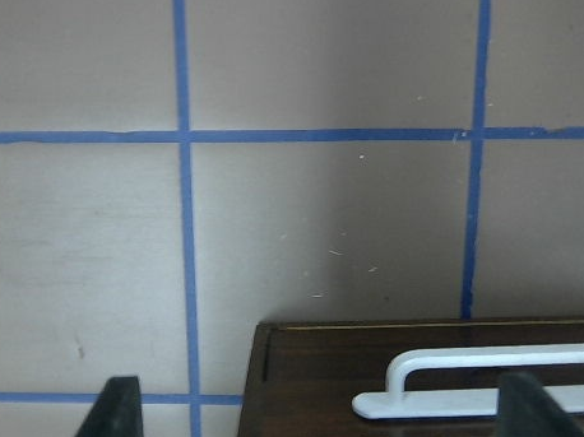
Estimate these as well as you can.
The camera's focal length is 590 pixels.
depth of the point at x=333, y=111: 500 millimetres
far object the point at x=513, y=7 vs the point at x=573, y=413: the point at x=513, y=7
the point at x=292, y=371 depth (from camera): 435 millimetres
